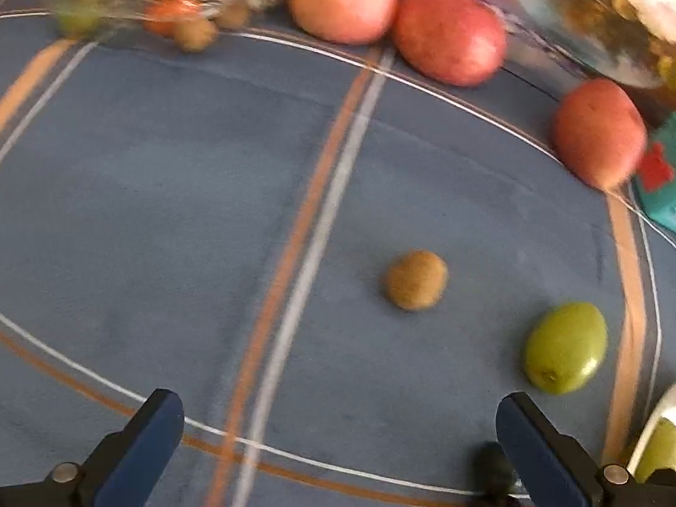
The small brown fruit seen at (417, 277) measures 2.5 cm across.
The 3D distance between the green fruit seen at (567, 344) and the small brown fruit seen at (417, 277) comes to 7.5 cm.
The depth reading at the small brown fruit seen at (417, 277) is 14.9 cm.
